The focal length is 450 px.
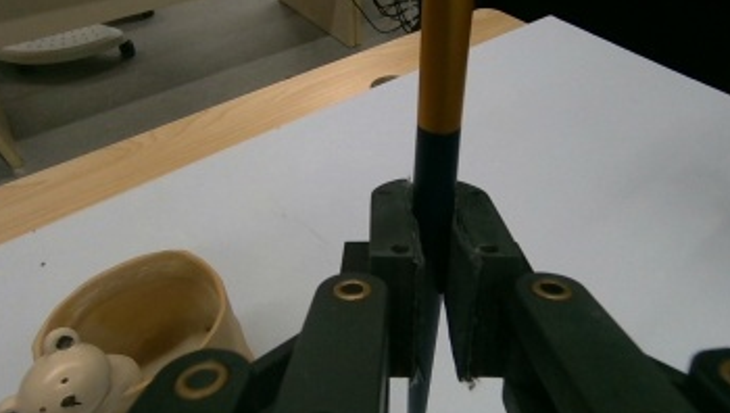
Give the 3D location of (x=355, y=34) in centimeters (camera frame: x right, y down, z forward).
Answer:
(-3.4, -65.4, 169.9)

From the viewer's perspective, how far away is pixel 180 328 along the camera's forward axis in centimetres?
25.4

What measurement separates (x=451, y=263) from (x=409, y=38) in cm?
52.9

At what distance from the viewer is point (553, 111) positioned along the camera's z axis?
0.425 meters

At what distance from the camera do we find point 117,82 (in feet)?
5.140

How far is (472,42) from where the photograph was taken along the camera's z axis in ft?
1.843

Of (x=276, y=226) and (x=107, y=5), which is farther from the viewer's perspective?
(x=107, y=5)

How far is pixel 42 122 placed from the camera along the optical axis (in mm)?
1422

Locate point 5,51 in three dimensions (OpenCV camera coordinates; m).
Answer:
(-1.192, -0.517, 1.516)

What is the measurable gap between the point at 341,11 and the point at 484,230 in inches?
68.69

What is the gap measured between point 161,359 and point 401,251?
22.6cm

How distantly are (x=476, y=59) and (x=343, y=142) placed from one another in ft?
0.659

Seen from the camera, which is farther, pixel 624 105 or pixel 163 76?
pixel 163 76

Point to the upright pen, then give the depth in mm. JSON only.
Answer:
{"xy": [445, 67], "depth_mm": 72}

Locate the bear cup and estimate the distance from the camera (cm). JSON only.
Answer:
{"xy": [134, 334], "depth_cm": 24.0}

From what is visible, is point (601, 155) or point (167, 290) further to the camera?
point (601, 155)

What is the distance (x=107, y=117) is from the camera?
1.433 m

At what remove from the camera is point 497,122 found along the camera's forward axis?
416mm

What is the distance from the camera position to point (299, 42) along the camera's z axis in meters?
1.746
